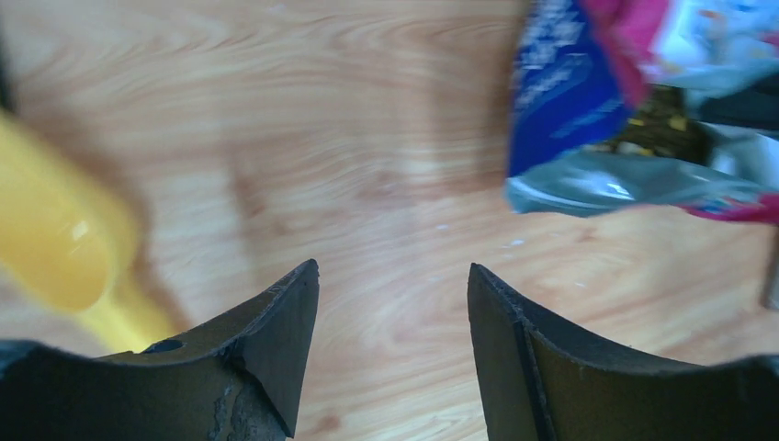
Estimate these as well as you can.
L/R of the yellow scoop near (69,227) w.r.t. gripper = left
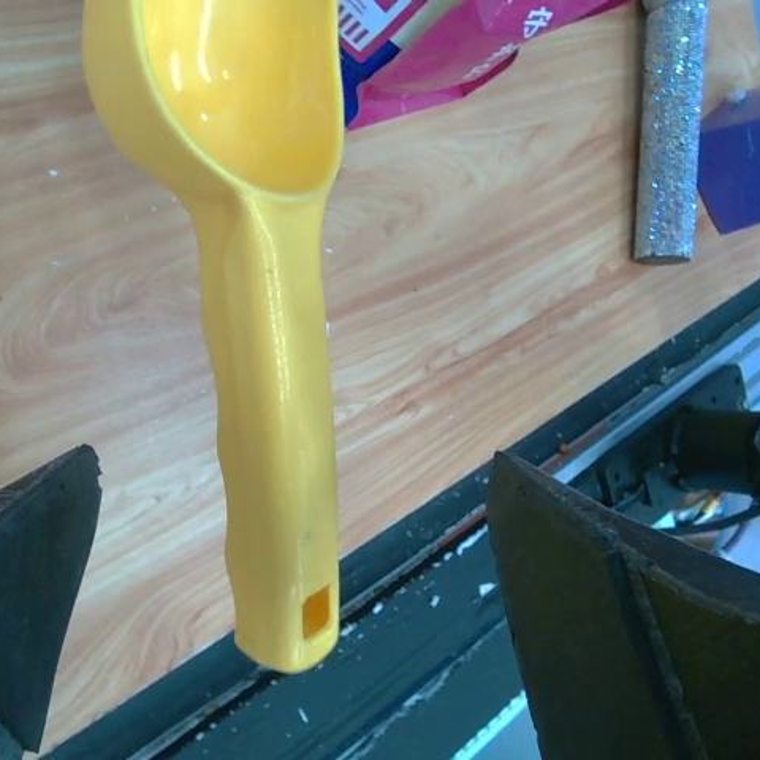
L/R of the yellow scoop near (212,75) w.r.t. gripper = left
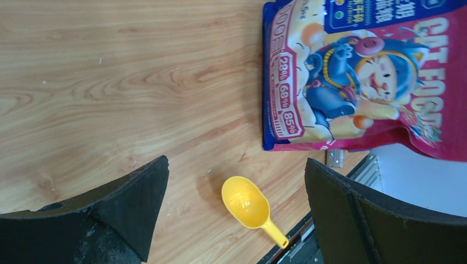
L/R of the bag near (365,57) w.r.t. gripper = right
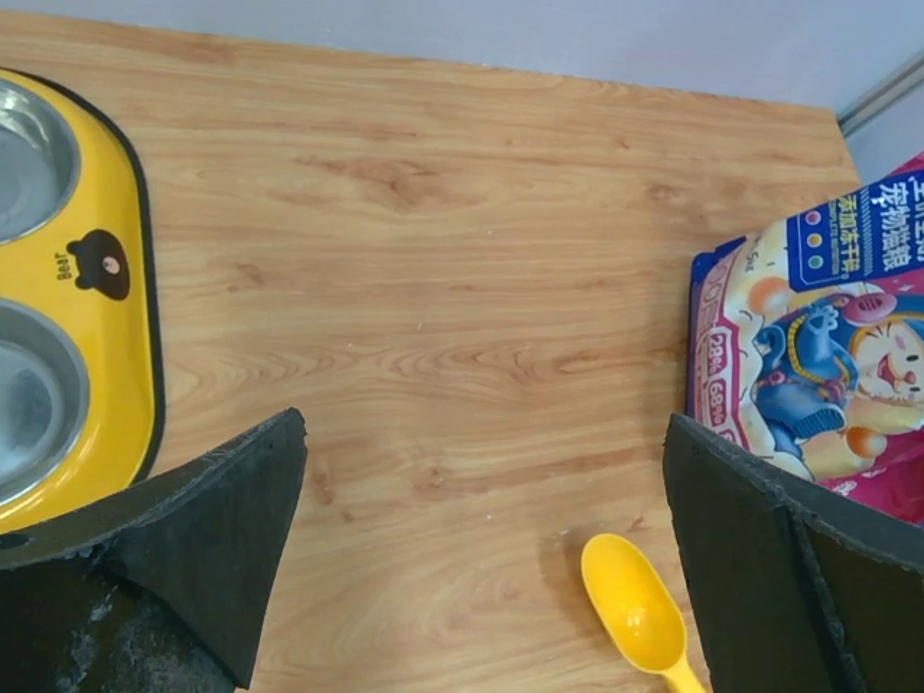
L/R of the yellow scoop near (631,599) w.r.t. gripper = right
